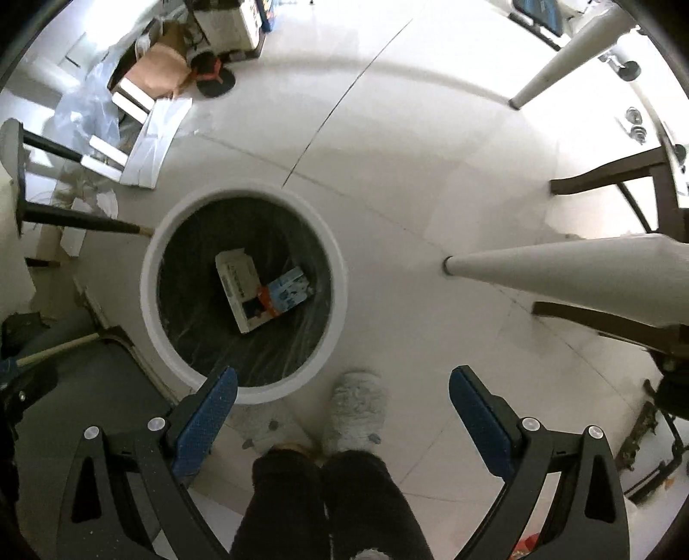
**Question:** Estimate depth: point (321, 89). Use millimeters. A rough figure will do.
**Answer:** 418

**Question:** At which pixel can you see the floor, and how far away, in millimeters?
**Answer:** (409, 172), 439 mm

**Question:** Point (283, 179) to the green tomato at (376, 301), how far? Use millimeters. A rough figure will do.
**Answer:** Green tomato not visible.

